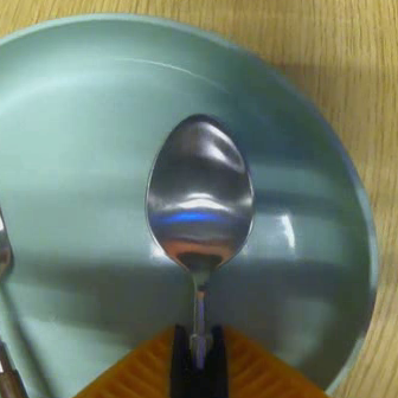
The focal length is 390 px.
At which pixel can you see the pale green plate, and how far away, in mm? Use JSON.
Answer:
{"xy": [71, 79], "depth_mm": 146}

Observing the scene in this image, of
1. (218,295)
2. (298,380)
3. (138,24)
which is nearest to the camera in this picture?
(298,380)

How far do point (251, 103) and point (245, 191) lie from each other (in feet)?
0.12

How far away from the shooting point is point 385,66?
5.92 inches

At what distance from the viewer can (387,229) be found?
0.15 meters

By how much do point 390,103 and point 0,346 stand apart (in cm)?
21.3

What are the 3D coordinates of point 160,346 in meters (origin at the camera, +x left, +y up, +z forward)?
(0.014, -0.060, 0.129)

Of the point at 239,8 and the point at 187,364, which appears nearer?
the point at 187,364

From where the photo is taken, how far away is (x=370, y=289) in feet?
0.40

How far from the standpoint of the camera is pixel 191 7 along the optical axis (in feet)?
0.52

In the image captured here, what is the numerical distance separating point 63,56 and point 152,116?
0.05 m

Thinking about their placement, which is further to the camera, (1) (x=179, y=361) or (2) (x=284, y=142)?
(2) (x=284, y=142)

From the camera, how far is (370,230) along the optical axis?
12.1 cm

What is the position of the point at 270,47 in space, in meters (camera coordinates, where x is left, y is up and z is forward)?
(-0.031, 0.075, 0.156)

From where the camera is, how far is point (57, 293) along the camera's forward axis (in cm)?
15.6

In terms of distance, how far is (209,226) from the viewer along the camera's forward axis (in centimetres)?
13.9

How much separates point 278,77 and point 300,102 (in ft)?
0.04

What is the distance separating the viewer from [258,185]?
145mm

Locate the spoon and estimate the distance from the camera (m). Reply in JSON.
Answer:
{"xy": [200, 199], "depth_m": 0.138}
